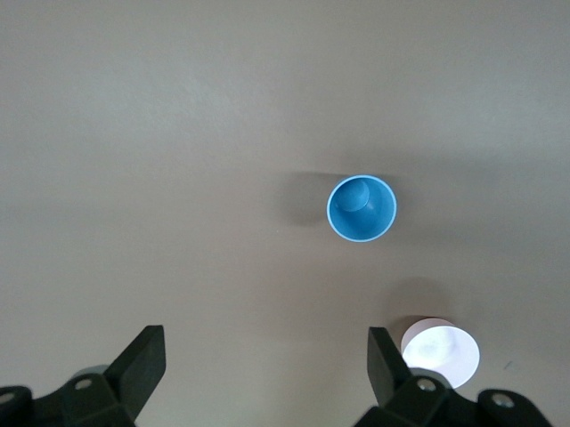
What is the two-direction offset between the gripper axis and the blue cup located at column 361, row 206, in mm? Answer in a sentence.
In the gripper's frame, pointing the fingers straight at the blue cup located at column 361, row 206 calls for a shift of 120 millimeters right and 47 millimeters up.
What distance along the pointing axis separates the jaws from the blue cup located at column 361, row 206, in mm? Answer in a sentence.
The approach depth from the fingertips to the blue cup located at column 361, row 206 is about 361 millimeters.
